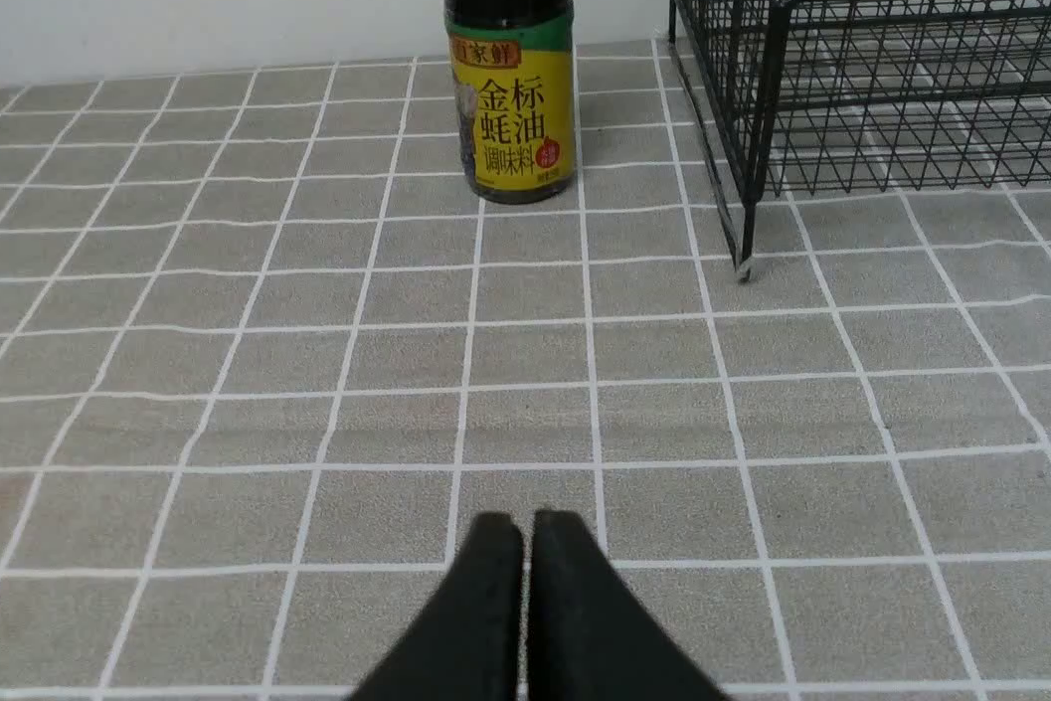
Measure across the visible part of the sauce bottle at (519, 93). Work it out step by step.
Real size ~ 5.5 cm
Edge pixels: (455, 95), (574, 93)
Apparent size = sqrt((574 - 455)**2 + (95 - 93)**2) = 119 px
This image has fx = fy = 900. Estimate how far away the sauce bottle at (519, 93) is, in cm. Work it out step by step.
Depth = focal length * real size / apparent size = 900 * 5.5 / 119 = 41.6 cm
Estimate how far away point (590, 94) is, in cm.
51.2
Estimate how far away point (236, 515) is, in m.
0.304
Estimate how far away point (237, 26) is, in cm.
54.5
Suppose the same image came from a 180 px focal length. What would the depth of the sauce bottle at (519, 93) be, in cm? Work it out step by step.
Depth = focal length * real size / apparent size = 180 * 5.5 / 119 = 8.3 cm
